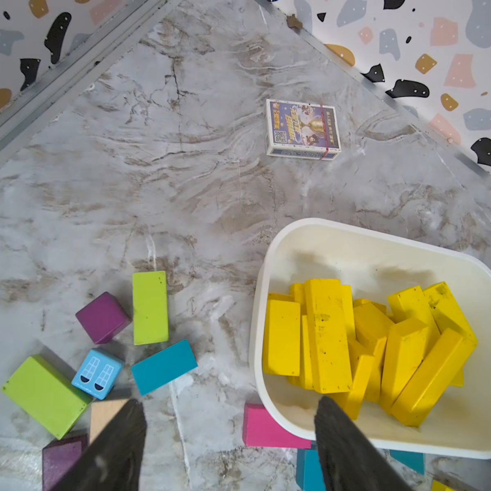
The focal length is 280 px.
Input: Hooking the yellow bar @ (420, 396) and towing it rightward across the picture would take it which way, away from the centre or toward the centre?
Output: away from the centre
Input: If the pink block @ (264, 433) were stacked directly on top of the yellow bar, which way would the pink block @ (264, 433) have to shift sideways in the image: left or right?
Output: right
